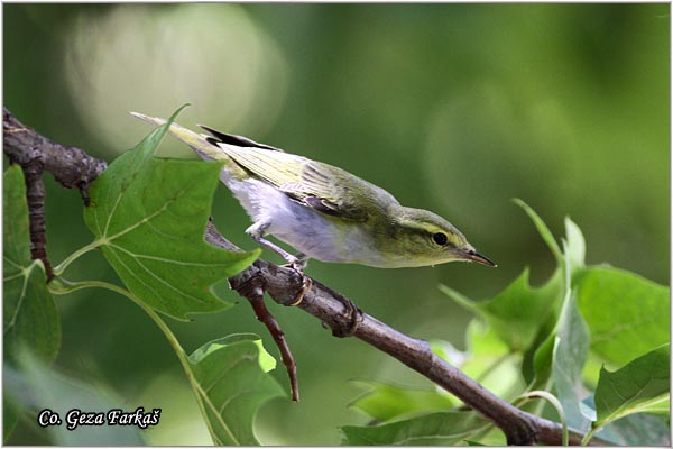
Input: Can you tell how far the lobed leaf located at (160, 229) is from the camera?
Output: 36.4 cm.
